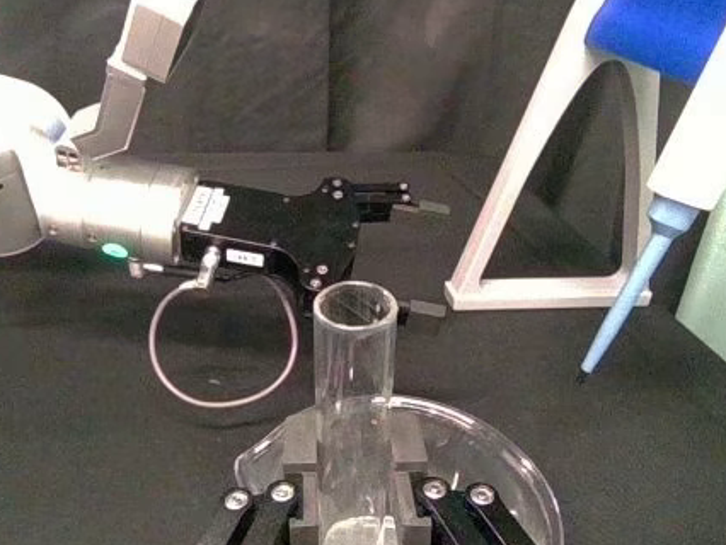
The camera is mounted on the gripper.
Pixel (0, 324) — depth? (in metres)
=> Roughly 0.454 metres.
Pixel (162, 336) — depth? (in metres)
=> Roughly 0.463 metres.
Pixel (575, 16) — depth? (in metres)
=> Roughly 0.434 metres.
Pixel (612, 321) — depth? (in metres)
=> Roughly 0.352 metres.
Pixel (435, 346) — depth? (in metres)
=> Roughly 0.495 metres.
